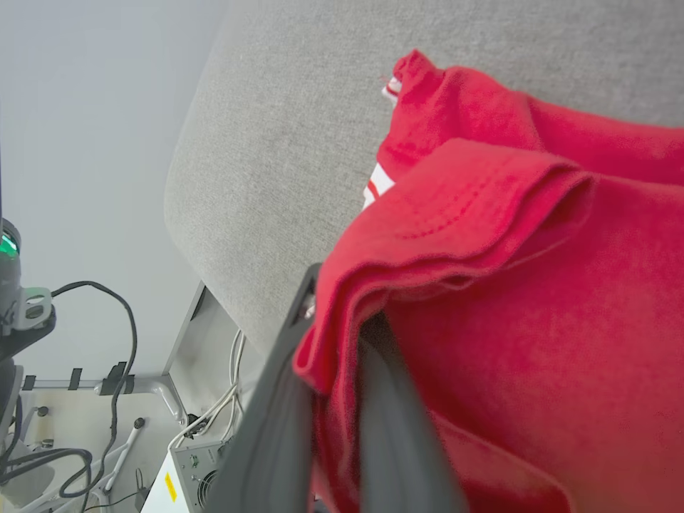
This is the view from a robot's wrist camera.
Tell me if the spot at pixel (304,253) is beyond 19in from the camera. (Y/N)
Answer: N
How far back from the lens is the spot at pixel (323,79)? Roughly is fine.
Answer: Maybe 24cm.
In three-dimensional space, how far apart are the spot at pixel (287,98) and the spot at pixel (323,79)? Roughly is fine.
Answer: roughly 4cm
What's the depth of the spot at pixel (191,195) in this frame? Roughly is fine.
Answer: Roughly 38cm from the viewpoint.
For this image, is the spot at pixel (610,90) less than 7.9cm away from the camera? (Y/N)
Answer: N
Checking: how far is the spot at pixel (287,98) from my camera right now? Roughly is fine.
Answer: Estimated at 26cm.
